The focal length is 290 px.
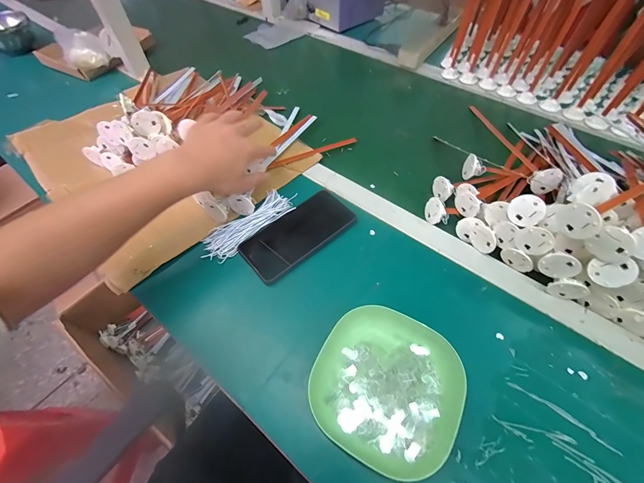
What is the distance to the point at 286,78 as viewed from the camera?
80.9 centimetres

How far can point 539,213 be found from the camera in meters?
0.352

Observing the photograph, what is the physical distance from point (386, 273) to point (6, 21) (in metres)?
1.040

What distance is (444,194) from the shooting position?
0.447m

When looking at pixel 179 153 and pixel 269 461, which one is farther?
pixel 269 461

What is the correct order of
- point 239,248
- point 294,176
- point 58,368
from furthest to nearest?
point 58,368 → point 294,176 → point 239,248

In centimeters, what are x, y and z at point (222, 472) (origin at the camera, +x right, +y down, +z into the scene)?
(-18.4, 42.8, 54.5)

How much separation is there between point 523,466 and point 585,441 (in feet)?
0.225

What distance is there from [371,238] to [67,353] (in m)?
1.147

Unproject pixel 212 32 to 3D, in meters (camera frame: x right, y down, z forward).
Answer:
(-0.325, -0.624, 0.877)

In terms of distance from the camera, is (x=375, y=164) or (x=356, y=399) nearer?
(x=356, y=399)

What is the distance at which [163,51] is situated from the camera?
78.7 centimetres

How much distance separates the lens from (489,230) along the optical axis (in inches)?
15.25

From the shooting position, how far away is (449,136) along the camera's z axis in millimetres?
572

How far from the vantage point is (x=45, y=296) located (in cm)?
28.1

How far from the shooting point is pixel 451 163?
0.528 m

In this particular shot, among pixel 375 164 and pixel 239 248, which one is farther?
pixel 375 164

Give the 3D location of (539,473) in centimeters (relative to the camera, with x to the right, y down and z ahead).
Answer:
(20.2, 21.5, 27.3)

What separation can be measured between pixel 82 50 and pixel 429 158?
744 millimetres

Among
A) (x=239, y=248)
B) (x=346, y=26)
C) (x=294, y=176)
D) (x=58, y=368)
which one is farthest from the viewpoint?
(x=58, y=368)

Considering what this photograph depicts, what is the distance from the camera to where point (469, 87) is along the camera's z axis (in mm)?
649

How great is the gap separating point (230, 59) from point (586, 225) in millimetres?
864

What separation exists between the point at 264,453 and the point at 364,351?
39.6 centimetres
